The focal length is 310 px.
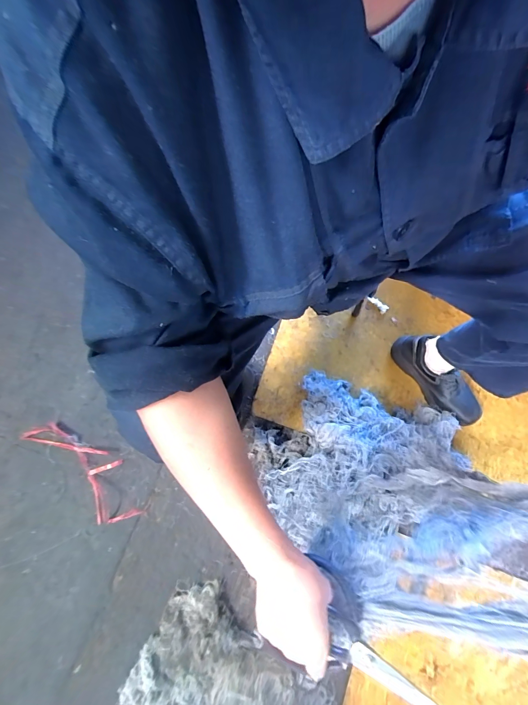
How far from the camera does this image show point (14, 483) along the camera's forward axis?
76.8cm

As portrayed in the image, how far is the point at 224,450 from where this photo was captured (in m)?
0.28

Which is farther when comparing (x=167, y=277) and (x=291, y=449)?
(x=291, y=449)

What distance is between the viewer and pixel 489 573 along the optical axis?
315mm

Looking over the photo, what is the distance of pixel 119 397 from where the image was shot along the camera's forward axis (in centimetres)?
24.7

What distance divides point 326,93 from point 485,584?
439 millimetres

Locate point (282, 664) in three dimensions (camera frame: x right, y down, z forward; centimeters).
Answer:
(3.9, 65.1, 65.0)

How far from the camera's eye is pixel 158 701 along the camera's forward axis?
63.5 cm

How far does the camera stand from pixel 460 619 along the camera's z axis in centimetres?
29.7

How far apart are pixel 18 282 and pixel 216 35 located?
898 millimetres

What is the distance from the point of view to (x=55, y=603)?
72.0 cm

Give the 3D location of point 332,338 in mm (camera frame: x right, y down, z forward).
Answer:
(185, -38, 844)

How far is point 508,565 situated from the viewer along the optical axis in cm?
31.4

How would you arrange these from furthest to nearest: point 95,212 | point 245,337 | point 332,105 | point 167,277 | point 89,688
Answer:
point 89,688, point 245,337, point 167,277, point 95,212, point 332,105

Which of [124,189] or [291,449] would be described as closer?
[124,189]

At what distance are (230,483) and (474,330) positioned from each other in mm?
550

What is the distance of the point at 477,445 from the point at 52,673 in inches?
44.65

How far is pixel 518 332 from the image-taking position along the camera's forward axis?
18.47 inches

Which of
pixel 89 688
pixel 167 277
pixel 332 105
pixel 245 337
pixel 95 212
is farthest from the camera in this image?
pixel 89 688

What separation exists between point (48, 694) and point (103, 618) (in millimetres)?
186

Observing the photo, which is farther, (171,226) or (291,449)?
(291,449)

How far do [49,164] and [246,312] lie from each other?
0.17m

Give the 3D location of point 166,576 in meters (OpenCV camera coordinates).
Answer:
(-0.225, 0.518, 0.721)
